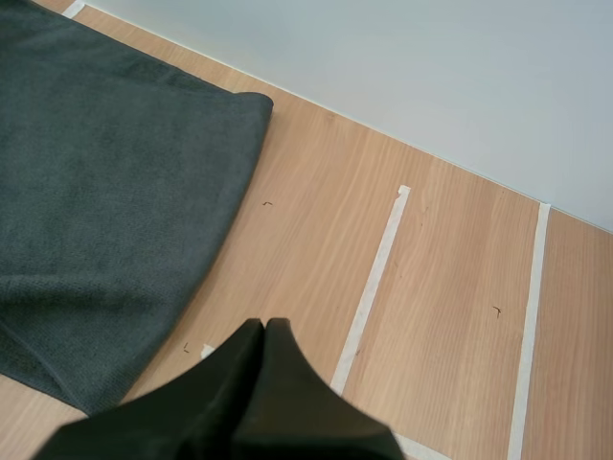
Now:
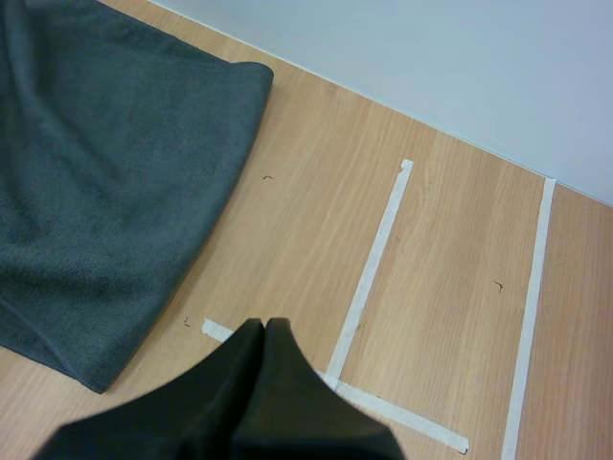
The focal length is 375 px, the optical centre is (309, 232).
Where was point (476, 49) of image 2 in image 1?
[468, 81]
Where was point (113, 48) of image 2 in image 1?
[119, 79]
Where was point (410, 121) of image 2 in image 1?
[406, 148]
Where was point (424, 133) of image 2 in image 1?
[421, 160]
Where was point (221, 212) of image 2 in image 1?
[222, 238]
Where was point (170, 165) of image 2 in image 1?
[172, 192]
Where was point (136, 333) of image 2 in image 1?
[136, 359]
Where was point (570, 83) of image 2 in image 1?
[559, 114]
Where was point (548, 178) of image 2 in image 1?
[542, 203]
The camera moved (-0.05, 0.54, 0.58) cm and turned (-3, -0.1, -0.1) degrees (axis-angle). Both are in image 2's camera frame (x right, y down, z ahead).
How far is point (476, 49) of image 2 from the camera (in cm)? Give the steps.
Same point in image 1: (468, 81)
Lens distortion: small
Corrected for the turn = (468, 81) rotated by (3, 0.1, 0.1) degrees = (473, 58)
Disparity in y = 58 - 49 = 9 px, too small to triangulate
Depth by eye ≈ 32.9 cm
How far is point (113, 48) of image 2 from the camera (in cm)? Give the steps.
Same point in image 1: (119, 79)
Lens distortion: small
Corrected for the turn = (119, 79) rotated by (3, 0.1, 0.1) degrees = (116, 55)
Disparity in y = 55 - 48 = 7 px, too small to triangulate
Depth by eye ≈ 39.6 cm
